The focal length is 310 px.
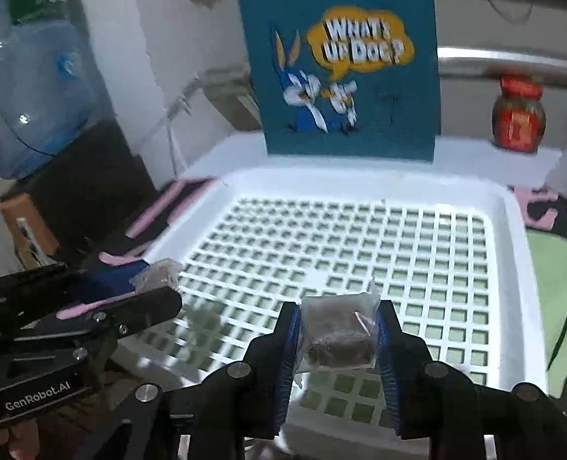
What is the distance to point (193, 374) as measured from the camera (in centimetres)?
19.0

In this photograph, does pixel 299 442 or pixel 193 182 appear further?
pixel 193 182

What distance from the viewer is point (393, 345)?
0.09 metres

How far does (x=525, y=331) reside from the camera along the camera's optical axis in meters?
0.13

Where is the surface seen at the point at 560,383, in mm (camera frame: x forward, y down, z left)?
(119, 101, -169)

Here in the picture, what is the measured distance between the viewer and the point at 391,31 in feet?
1.02

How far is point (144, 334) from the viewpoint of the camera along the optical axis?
0.23 metres

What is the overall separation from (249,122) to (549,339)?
2.298 ft

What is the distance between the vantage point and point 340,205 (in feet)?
1.02

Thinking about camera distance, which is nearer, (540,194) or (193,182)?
(540,194)

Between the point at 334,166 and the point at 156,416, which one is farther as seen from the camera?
the point at 334,166

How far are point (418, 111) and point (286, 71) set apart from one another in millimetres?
193

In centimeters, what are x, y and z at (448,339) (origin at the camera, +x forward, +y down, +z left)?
(16.8, 7.1, -10.2)

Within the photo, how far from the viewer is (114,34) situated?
0.43 m

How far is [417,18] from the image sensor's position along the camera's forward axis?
28.5cm

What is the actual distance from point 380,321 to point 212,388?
0.209ft

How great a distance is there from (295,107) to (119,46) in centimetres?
36.2
